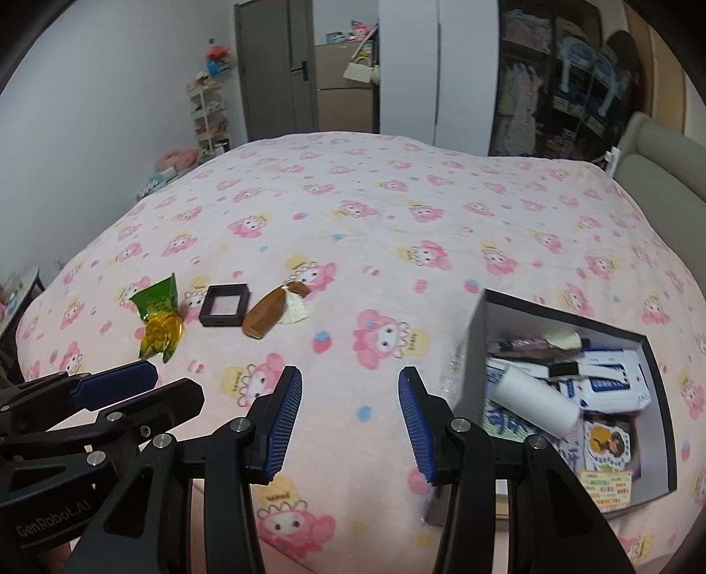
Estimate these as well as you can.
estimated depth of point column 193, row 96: 1547 mm
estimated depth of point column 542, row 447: 59 mm
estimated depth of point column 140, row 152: 1395 mm
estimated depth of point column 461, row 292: 393 mm
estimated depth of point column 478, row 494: 48 mm
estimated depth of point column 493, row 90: 1129 mm
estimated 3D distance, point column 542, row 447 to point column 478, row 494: 31 mm
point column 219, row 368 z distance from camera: 309 mm
